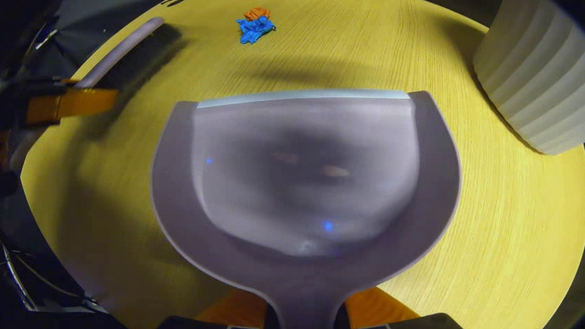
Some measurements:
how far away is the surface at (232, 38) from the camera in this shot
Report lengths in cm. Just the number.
23
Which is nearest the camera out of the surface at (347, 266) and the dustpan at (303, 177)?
surface at (347, 266)
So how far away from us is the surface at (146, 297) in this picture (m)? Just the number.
0.13
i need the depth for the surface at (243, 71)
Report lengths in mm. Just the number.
203
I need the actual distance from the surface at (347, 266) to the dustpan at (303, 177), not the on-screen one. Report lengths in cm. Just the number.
7
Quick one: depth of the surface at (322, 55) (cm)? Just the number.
20
